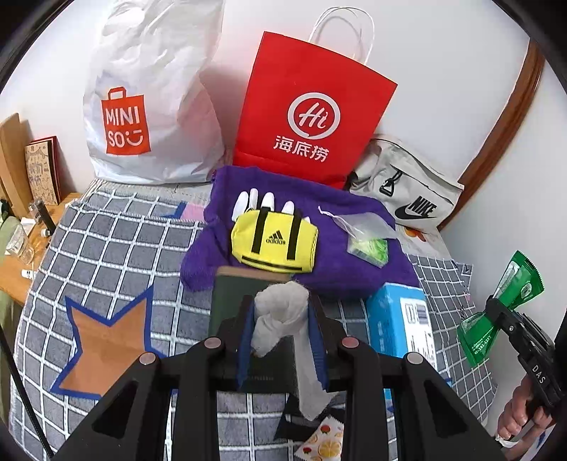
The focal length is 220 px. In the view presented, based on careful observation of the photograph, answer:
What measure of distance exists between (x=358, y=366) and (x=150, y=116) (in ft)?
1.015

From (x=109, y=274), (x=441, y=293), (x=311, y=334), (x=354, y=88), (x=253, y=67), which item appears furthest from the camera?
(x=441, y=293)

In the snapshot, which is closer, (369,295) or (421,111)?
(369,295)

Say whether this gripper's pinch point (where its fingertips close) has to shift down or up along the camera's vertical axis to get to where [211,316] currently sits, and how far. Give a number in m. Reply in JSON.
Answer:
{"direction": "down", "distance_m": 0.027}

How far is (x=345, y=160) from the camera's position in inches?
14.61

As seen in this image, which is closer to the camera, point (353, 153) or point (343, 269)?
point (343, 269)

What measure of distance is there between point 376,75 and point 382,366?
0.377 metres

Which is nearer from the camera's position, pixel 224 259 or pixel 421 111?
pixel 224 259

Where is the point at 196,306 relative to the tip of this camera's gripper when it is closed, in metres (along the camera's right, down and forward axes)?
(-0.096, 0.035, 0.103)

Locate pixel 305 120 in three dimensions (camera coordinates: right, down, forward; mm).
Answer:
(42, -204, 310)

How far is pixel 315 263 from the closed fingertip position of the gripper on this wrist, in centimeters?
19.9

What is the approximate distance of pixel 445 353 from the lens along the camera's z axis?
0.275 meters

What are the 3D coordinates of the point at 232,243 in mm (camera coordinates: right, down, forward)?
(-60, -4, 272)

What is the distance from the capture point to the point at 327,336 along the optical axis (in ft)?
0.271

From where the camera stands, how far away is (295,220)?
0.280 meters

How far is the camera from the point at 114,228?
9.84 inches

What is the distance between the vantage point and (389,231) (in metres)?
0.372

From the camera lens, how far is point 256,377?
0.504 feet

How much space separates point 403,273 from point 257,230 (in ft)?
0.852

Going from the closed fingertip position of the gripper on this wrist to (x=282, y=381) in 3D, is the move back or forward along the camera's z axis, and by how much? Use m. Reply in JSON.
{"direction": "forward", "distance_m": 0.027}

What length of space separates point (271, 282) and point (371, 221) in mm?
262

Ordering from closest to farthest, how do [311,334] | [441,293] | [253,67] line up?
[311,334], [253,67], [441,293]

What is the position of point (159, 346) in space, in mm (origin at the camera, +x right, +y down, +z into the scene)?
(-128, 106, 189)

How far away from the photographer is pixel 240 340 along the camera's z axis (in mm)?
82

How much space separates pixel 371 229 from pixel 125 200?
1.371ft

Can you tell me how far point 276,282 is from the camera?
21.6 cm

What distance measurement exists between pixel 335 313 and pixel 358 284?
51 mm
